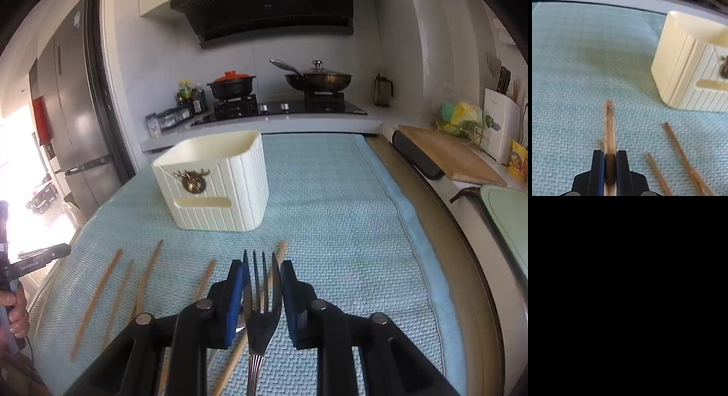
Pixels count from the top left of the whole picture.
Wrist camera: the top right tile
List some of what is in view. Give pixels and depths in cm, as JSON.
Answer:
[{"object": "cream ribbed utensil holder", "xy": [705, 64], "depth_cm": 27.3}, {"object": "teal mat", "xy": [543, 83], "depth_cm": 30.4}]

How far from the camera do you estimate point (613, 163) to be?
11.1 centimetres

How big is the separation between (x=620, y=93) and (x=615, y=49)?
0.473 ft

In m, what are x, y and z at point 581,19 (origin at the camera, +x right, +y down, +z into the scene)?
(-0.131, -0.222, 0.534)

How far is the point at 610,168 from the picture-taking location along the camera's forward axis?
4.26 inches

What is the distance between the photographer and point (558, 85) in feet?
1.007

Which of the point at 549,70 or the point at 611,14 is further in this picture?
the point at 611,14

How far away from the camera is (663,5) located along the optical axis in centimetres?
67.9

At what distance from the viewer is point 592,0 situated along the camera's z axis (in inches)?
24.86

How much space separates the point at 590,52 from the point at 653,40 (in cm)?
19.3

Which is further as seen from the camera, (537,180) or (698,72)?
(698,72)

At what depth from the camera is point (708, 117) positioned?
0.333 meters

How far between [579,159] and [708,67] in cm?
21.2

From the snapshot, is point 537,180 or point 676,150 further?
point 676,150

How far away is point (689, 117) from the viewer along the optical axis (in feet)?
1.062

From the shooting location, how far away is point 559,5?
0.587 metres

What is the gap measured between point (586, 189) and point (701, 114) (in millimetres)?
292

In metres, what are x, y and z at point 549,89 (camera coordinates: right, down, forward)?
(-0.124, -0.014, 0.299)
